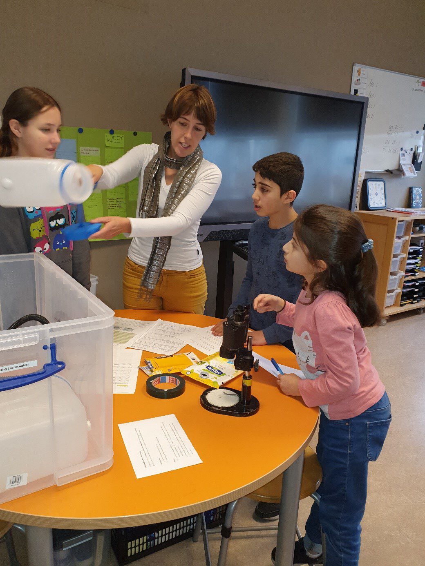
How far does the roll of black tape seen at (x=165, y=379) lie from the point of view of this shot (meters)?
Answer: ~1.76 m.
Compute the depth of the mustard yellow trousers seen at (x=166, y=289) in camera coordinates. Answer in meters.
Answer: ~2.45 m.
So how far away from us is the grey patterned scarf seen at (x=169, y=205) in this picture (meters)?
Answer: ~2.37 m.
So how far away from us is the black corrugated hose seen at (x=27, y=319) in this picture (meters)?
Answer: ~1.47 m.
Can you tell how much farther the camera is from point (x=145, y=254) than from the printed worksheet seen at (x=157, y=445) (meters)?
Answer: ~0.97 m.
